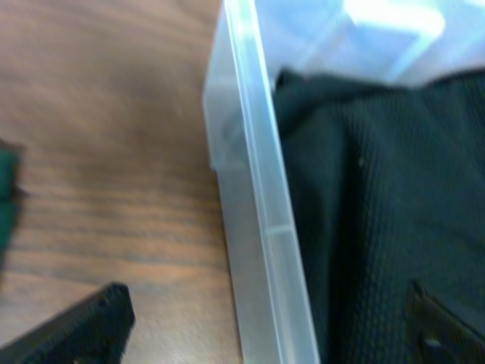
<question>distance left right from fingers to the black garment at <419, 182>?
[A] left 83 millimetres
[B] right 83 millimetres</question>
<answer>B</answer>
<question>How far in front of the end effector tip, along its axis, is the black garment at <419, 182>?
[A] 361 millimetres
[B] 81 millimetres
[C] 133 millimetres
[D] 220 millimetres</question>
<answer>B</answer>
